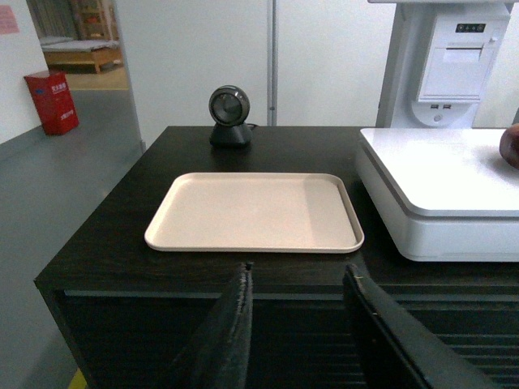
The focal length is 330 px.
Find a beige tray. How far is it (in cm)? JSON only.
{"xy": [280, 212], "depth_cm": 51.4}
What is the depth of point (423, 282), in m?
0.383
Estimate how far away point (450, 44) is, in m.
0.563
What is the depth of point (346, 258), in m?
0.423
